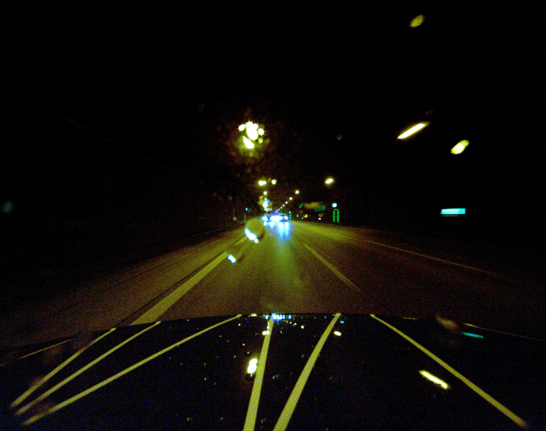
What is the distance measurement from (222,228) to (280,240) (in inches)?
445

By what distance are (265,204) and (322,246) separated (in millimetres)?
61849

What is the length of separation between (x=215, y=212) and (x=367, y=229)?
600 inches

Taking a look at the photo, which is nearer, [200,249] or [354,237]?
[200,249]

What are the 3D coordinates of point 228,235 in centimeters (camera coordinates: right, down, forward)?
(-393, 156, 1659)

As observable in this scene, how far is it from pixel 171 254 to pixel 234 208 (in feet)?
67.1

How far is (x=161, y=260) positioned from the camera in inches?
302

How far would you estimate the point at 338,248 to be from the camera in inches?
362

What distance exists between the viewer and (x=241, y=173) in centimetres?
1567

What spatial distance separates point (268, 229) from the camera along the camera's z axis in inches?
895

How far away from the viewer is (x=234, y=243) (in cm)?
1188

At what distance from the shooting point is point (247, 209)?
141 feet

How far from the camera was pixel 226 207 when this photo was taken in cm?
2399

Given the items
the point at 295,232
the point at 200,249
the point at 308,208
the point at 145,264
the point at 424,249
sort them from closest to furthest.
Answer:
1. the point at 145,264
2. the point at 424,249
3. the point at 200,249
4. the point at 295,232
5. the point at 308,208

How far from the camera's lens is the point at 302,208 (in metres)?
61.6

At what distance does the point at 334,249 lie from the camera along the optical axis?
8.98m

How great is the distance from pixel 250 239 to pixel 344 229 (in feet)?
35.1

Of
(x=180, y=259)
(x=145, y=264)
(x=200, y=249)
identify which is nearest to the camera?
(x=145, y=264)

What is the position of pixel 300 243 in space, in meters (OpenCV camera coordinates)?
(1.55, 1.49, 11.20)

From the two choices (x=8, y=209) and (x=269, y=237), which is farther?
(x=269, y=237)

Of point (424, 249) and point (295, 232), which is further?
point (295, 232)

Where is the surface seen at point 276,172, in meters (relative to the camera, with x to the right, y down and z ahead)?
(0.22, -3.57, 15.28)

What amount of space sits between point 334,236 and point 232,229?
500 inches
